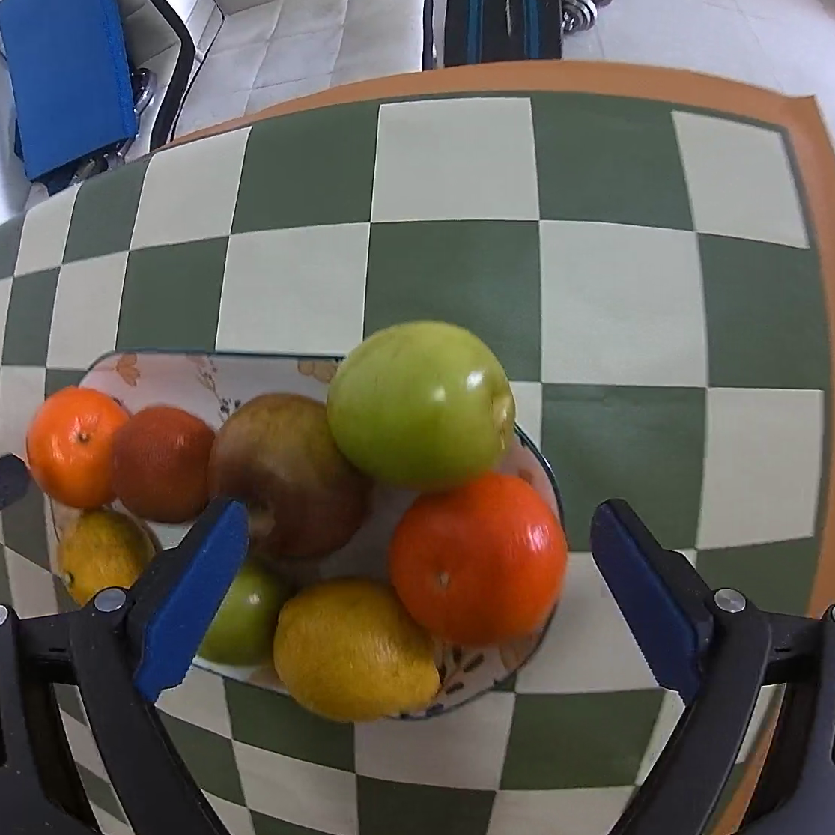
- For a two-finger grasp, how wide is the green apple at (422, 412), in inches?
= 2.2
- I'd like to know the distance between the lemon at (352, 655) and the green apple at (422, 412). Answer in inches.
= 3.4
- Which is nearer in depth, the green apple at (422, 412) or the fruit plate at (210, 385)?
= green apple
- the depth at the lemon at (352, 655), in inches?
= 5.2
